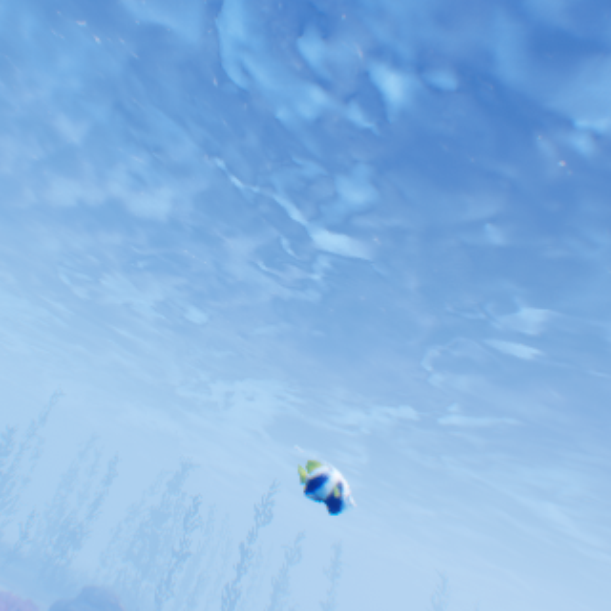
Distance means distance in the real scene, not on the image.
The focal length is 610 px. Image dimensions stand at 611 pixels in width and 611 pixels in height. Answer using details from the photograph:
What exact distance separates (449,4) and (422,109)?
7.97 feet

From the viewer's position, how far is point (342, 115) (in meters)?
13.3

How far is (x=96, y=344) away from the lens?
38.2 m

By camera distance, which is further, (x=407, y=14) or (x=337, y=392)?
(x=337, y=392)

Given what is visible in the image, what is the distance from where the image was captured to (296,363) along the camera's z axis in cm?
2788

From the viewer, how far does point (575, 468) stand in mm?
26909

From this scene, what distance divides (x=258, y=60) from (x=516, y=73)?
16.4ft

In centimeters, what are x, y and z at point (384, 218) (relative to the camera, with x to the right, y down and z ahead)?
(196, -230, 1610)

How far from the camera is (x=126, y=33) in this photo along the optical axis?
1306 cm

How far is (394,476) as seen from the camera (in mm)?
39061

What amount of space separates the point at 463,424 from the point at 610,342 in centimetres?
1031

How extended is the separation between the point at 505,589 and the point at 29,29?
61.0 meters

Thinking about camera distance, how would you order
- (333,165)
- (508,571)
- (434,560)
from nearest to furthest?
(333,165), (508,571), (434,560)

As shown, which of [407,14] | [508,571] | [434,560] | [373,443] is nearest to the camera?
[407,14]

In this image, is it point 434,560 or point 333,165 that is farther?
point 434,560

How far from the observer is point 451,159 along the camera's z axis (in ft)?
44.1

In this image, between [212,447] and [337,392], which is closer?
[337,392]

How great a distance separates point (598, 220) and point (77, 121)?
532 inches

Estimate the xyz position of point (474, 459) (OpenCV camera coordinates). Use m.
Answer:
(7.71, 7.11, 30.54)

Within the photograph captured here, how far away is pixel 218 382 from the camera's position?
116 feet

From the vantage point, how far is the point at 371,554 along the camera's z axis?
75.4m

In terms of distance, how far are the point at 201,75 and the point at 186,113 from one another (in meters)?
1.57

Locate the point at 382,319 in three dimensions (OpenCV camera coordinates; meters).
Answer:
(2.47, 0.41, 21.16)
